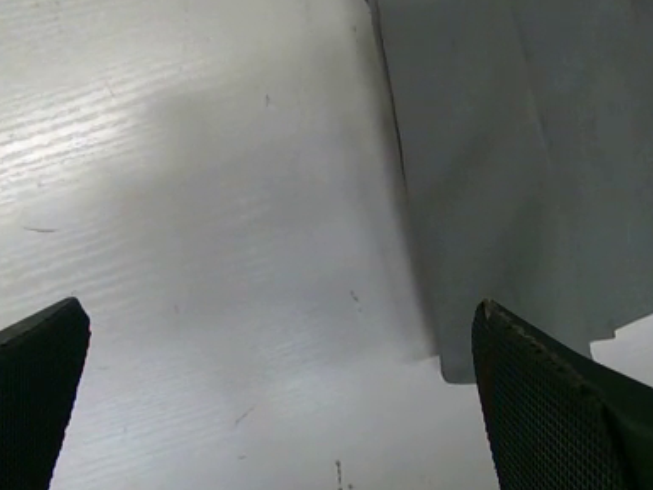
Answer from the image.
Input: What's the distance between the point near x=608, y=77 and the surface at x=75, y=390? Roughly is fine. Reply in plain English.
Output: Just about 26cm.
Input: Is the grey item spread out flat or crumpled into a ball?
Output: The grey item is spread out flat.
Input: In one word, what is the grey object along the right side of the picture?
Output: Cloth
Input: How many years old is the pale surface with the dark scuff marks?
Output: The photo doesn't show how old the pale surface is, so I can't tell.
